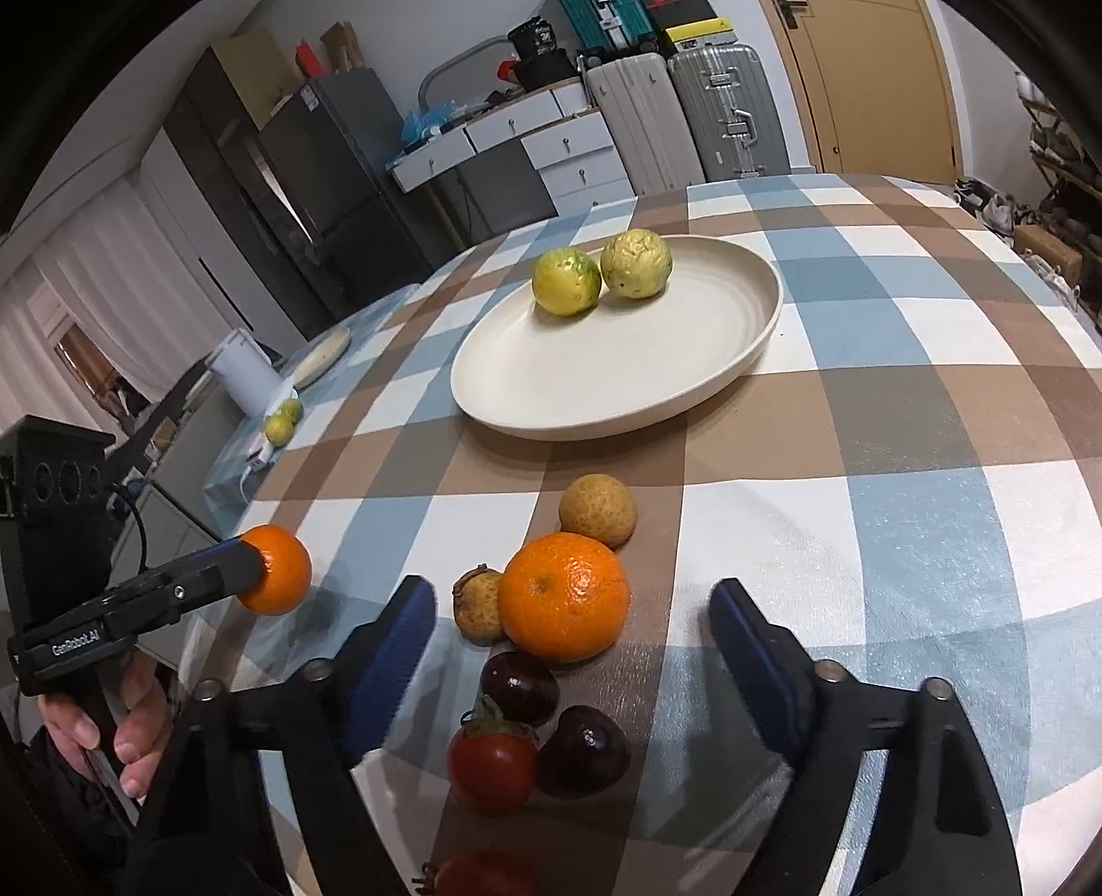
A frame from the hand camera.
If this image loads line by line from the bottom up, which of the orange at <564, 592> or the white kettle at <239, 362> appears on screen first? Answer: the orange
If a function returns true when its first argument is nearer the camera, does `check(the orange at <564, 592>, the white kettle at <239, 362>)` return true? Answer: yes
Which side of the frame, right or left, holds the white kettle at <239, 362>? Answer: left
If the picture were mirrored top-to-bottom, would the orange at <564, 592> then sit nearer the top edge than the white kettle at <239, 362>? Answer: yes
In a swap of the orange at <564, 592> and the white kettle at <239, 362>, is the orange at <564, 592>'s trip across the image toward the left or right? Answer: left
